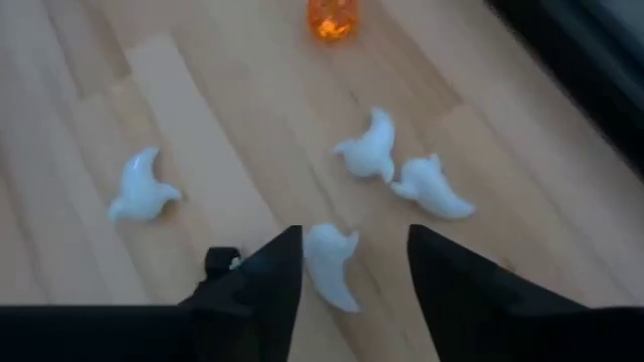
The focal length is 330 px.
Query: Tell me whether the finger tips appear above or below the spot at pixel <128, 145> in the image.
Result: In the image, the finger tips are below the spot at pixel <128, 145>.
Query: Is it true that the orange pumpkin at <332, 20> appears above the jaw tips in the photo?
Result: Yes.
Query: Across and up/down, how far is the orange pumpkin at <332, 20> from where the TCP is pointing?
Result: Just 7 mm to the left and 73 mm up.
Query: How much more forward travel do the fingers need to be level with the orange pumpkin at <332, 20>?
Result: 75 mm ahead.
